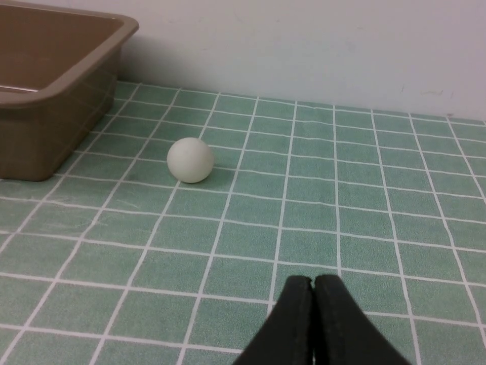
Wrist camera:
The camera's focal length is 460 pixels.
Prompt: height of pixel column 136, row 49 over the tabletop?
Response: 1.6 in.

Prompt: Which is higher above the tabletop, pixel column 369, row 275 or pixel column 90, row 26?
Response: Pixel column 90, row 26.

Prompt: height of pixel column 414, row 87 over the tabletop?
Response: 1.4 in.

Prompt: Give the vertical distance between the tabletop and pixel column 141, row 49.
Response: 1.7 in.

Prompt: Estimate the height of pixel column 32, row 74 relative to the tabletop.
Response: 0.9 in.

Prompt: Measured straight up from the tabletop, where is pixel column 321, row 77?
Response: 1.4 in.

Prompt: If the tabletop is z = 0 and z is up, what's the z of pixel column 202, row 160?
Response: 1.0 in.

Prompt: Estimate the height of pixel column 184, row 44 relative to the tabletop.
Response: 2.2 in.

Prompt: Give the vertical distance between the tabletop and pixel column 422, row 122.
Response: 0.0 in.

